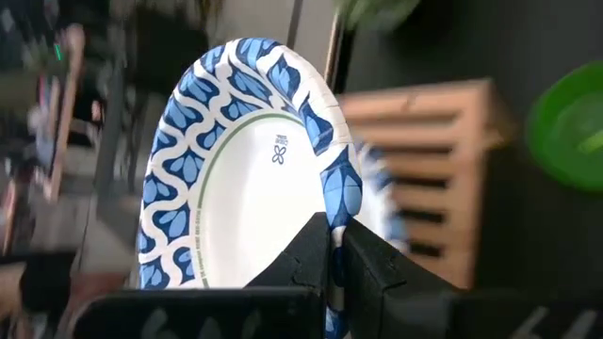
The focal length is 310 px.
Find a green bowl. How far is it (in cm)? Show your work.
Pixel: (566, 119)
Edge pixels: (565, 76), (565, 183)
Size in the image = 183 − 76 = 107 px
Physical size ≈ 10.7 cm
Distance from the camera = focal length × physical size ÷ size in the image = 310 × 10.7 ÷ 107 = 31.0 cm
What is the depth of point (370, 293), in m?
0.065
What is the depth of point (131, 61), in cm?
212.6
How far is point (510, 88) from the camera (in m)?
0.363
